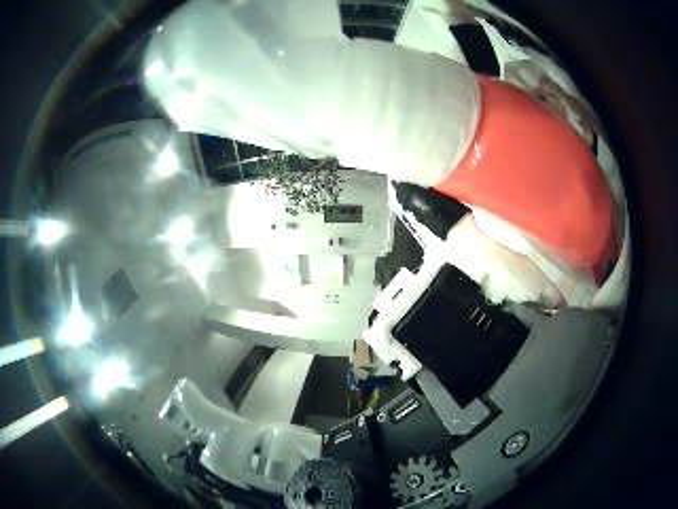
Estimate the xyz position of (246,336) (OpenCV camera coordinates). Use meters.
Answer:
(-2.071, 2.028, 3.206)

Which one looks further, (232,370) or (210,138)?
(232,370)

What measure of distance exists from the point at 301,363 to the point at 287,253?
9.860ft

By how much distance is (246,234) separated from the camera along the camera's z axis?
11.069 feet

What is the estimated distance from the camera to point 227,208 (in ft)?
10.468

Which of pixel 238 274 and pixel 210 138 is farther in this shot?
pixel 238 274

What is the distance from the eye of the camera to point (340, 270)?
12.114 feet

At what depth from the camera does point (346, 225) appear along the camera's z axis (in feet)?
10.782

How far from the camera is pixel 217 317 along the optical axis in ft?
10.539

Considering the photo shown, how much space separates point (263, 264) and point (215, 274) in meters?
1.437

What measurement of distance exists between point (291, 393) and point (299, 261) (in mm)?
3245

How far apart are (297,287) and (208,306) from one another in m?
2.486

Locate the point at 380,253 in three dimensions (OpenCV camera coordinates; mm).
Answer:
(997, 72, 3439)

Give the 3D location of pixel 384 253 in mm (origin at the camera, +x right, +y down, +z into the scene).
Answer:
(1088, 72, 3421)

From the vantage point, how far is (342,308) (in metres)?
3.968

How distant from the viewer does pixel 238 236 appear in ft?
11.147

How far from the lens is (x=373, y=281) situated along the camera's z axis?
147.05 inches

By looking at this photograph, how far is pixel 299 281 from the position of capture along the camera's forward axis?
3.830 meters

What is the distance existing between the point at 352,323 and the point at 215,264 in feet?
12.259

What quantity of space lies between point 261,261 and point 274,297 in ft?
3.371
